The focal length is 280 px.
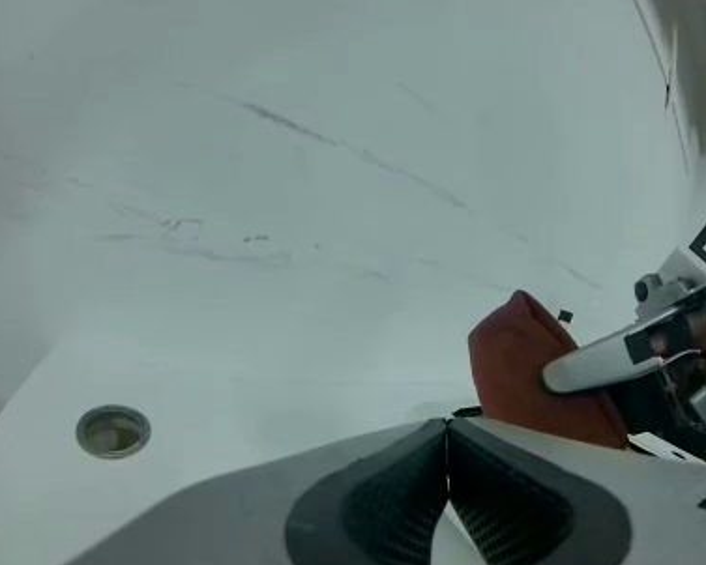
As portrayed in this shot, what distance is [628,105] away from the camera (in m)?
0.527

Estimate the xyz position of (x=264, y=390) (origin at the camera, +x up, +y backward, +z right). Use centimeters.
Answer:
(-13.3, -35.6, -11.5)

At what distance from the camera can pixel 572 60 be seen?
0.408 meters

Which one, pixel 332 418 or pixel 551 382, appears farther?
pixel 332 418

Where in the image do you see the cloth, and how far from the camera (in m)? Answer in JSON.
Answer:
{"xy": [517, 356], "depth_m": 0.173}

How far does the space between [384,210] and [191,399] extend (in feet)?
1.053

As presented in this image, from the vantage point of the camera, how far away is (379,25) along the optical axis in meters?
0.295

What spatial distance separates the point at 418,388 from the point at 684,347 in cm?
40.5

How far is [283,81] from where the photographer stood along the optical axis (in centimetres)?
28.9

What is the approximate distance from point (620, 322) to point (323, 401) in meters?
1.276

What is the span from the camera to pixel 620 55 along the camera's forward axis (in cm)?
46.4

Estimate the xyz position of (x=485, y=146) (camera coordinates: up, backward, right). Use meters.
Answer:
(0.226, -0.397, 0.204)

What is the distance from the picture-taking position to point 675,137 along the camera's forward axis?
764 mm

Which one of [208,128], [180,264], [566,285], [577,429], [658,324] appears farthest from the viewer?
[566,285]

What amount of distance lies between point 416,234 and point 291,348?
0.234 metres

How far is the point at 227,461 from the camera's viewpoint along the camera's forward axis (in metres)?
0.258

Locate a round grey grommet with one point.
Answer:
[113,433]

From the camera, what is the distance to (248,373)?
1.201 feet

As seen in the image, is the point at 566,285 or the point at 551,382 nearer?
the point at 551,382
